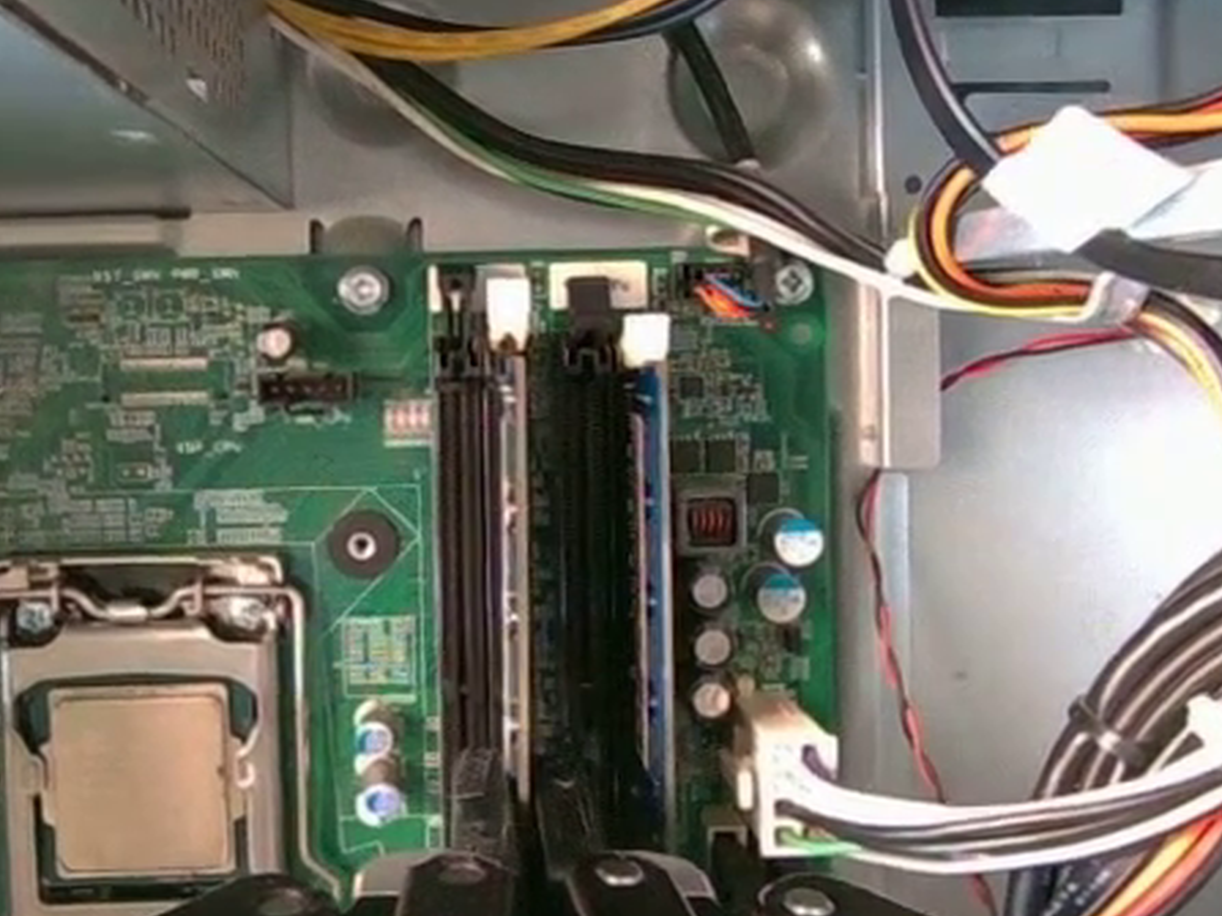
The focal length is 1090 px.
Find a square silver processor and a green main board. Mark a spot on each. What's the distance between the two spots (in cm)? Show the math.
Square silver processor: at (140, 756), depth ≈ 18.1 cm
Green main board: at (42, 441), depth ≈ 18.5 cm
Gap across the image ≈ 5.5 cm
Depth gap = 18.5 − 18.1 = 0.4 cm
Straight-line distance = √(gap across the image² + depth gap²) = √(5.5² + 0.4²) = 5.5 cm
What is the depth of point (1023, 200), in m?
0.121
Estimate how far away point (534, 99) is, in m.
0.194
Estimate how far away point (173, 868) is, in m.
0.182
